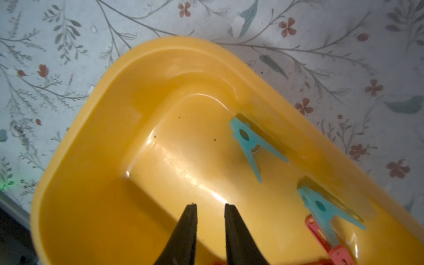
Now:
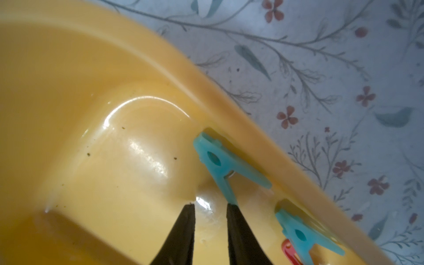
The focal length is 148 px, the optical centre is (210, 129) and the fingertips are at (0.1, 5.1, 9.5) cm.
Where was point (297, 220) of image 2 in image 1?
[318, 194]
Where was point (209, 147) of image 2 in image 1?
[241, 125]
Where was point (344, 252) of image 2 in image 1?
[365, 226]
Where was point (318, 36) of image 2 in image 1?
[325, 43]
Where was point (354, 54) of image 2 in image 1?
[358, 54]
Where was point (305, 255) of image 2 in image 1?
[327, 224]
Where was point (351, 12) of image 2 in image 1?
[352, 23]
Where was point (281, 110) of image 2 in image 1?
[298, 102]
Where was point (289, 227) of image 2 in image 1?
[311, 199]
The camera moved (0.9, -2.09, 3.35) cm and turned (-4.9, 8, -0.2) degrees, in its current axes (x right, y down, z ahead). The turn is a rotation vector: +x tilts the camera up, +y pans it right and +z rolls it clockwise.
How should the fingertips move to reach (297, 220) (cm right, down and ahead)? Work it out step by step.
In image 1: (318, 194)
Lens distortion: small
Corrected for the turn = (318, 194) rotated by (4.9, -8, 0.2) degrees = (286, 175)
Disparity in y = 175 - 220 = -45 px
Pixels from centre = 175 - 129 = 46 px
Depth = (focal length * move down - pixels from centre * move ahead) / disparity = (148 * (-2.09) - 46 * 3.35) / (-45) = (-309.32 - 154.1) / (-45) = -463.42 / (-45) = 10.3 cm
Right of the camera ~ 6.1 cm
Down from the camera ~ 5.9 cm
Offset = (right, down, depth) - fingertips = (6.1, 5.9, 10.3) - (0.1, 5.1, 9.5) = (6.0, 0.8, 0.8) cm
Is that point where the fingertips would close? no
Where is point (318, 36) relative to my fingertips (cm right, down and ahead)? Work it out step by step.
In image 1: (325, 43)
Lens distortion: small
Corrected for the turn = (325, 43) rotated by (4.9, -8, 0.2) degrees = (300, 35)
Disparity in x = 300 - 318 = -18 px
Pixels from centre = 300 - 210 = 90 px
Depth = (focal length * move right - pixels from centre * move ahead) / disparity = (148 * 0.9 - 90 * 3.35) / (-18) = (133.2 - 301.5) / (-18) = -168.3 / (-18) = 9.4 cm
Right of the camera ~ 6.9 cm
Down from the camera ~ -5.5 cm
Offset = (right, down, depth) - fingertips = (6.9, -5.5, 9.4) - (0.1, 5.1, 9.5) = (6.8, -10.6, -0.1) cm
Is that point where the fingertips would close? no
